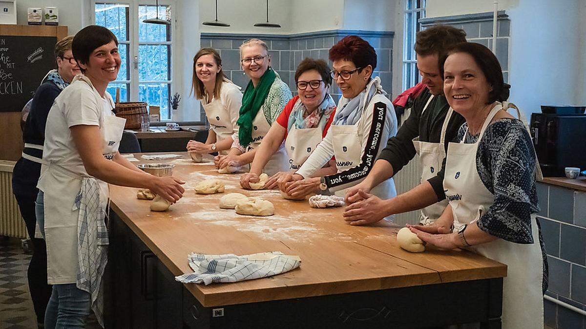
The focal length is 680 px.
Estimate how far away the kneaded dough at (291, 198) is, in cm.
316.6
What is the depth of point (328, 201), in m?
2.969
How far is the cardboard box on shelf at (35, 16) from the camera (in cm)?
728.5
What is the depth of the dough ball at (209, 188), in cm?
333.9
